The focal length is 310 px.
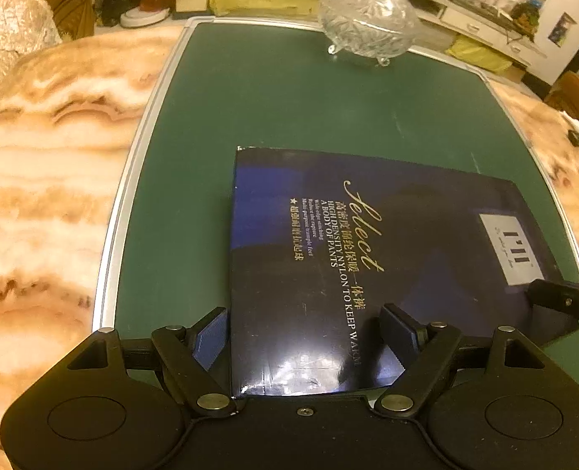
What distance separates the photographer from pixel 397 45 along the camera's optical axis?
356 mm

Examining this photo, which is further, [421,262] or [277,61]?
[277,61]

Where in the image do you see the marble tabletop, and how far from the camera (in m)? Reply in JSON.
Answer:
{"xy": [39, 201], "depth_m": 0.239}

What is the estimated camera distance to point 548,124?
511mm

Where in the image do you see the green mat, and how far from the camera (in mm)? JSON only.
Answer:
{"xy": [280, 106], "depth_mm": 322}

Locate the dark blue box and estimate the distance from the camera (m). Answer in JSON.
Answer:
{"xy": [360, 259], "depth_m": 0.167}

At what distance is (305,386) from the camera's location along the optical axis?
12.8cm

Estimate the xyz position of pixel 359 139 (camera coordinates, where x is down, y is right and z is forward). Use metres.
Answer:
(-0.103, 0.074, 0.317)

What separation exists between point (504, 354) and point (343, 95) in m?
0.35

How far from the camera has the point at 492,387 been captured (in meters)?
0.06

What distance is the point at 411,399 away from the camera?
0.06 m

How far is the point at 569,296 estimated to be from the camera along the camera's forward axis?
136 mm

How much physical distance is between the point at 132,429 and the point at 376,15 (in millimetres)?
444

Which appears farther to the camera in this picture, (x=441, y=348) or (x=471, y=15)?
(x=471, y=15)

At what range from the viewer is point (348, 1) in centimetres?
31.4

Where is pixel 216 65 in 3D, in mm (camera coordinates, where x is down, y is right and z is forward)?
(-213, -95, 345)

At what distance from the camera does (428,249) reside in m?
0.18

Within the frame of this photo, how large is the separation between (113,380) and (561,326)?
0.27 meters

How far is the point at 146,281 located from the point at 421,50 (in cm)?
59.0

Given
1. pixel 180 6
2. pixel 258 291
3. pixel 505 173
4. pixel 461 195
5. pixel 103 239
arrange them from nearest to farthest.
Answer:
pixel 258 291 → pixel 461 195 → pixel 103 239 → pixel 505 173 → pixel 180 6
